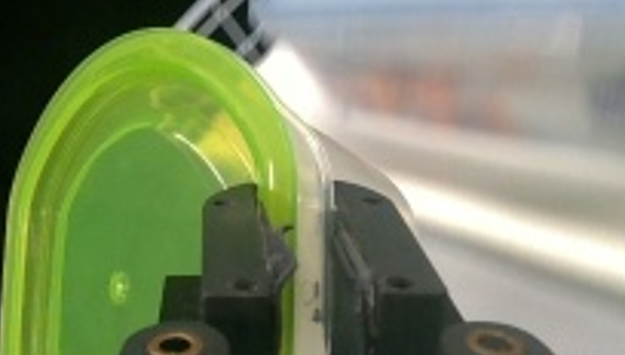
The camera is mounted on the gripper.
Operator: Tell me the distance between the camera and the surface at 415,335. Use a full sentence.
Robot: The photo places the surface at 415,335 at a depth of 8.0 cm.
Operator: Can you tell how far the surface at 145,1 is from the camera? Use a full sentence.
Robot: The estimated depth of the surface at 145,1 from the camera is 118.8 cm.
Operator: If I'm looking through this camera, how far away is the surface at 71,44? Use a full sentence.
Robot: The distance from the camera to the surface at 71,44 is 114.7 cm.
